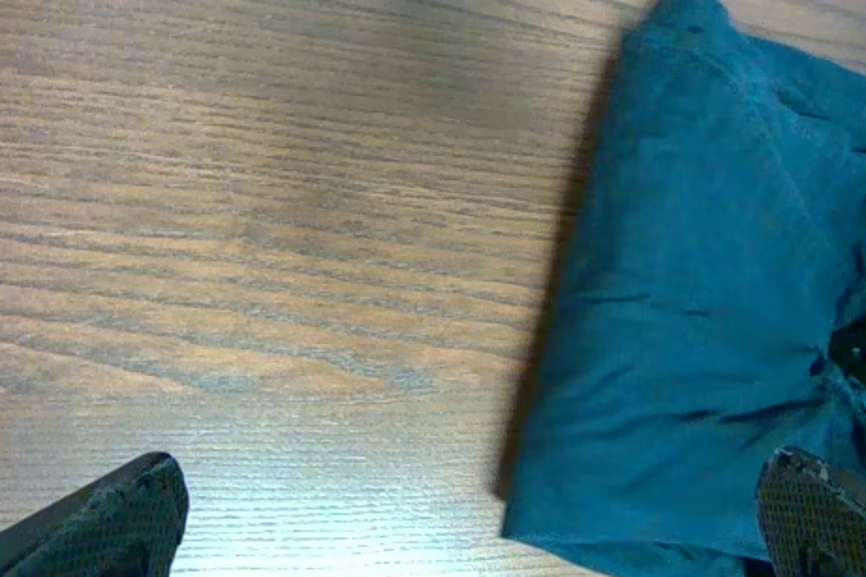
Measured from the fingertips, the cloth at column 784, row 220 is 31.2 cm away.
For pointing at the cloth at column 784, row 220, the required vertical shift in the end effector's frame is down.
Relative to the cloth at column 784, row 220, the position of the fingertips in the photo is lower.
